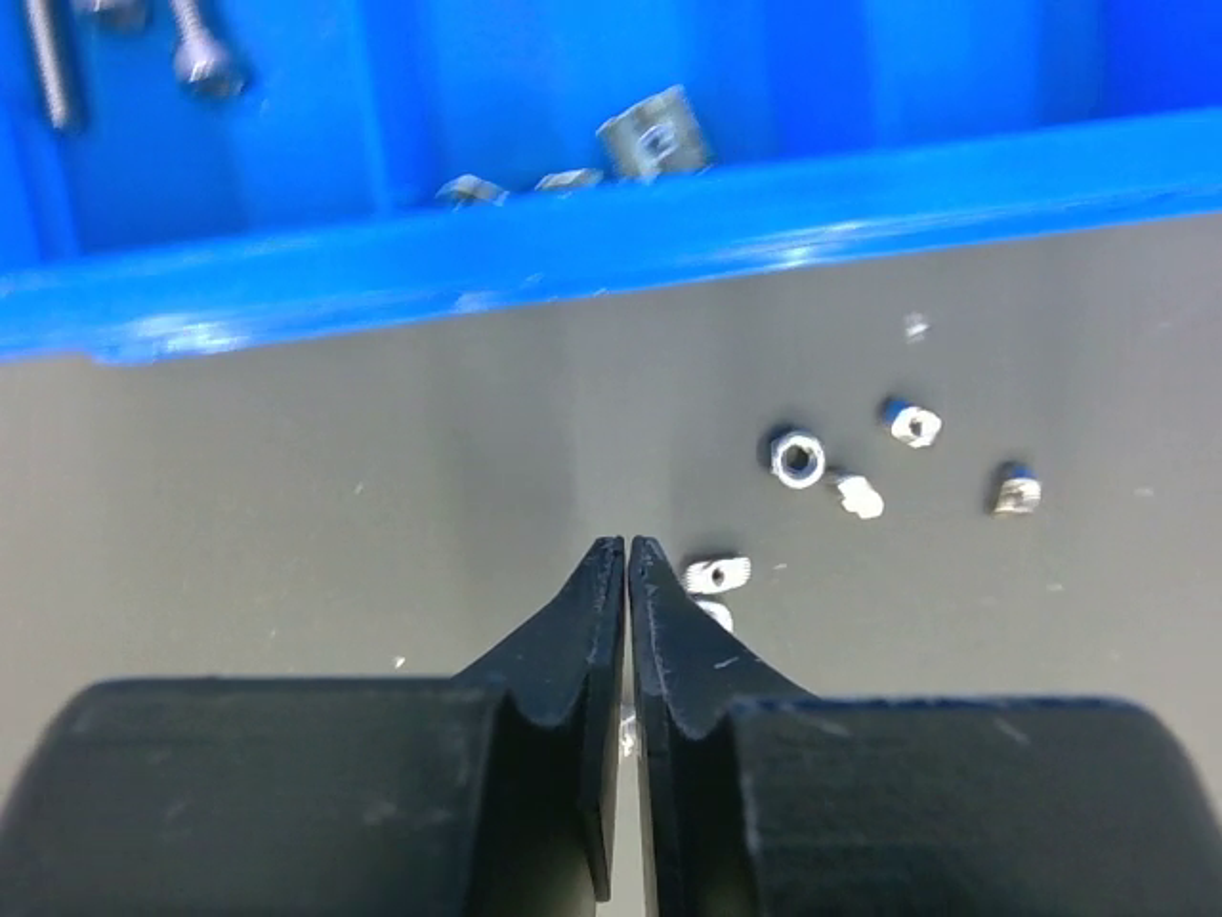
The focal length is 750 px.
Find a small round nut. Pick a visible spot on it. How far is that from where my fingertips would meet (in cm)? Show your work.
Where the fingertips would meet: at (625, 556), depth ≈ 14.9 cm
Small round nut: at (799, 459), depth ≈ 19.0 cm
Ahead = object depth - fingertip depth = 19.0 - 14.9 = 4.1 cm
Right of the fingertips ≈ 4.4 cm
Down from the fingertips ≈ -1.9 cm
Distance = √(ahead² + right² + down²) = √(4.1² + 4.4² + (-1.9)²) = 6.3 cm
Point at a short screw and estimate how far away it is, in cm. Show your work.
Position in the image: (205, 65)
Opposite edges: (174, 65), (218, 38)
Apparent size = √((218 - 174)² + (65 - 38)²) = 52 px
Real size ≈ 1.1 cm
Depth = focal length × real size / apparent size = 750 × 1.1 / 52 = 15.9 cm
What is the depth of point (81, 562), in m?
0.181
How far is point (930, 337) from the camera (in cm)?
18.9
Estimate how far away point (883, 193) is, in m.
0.098
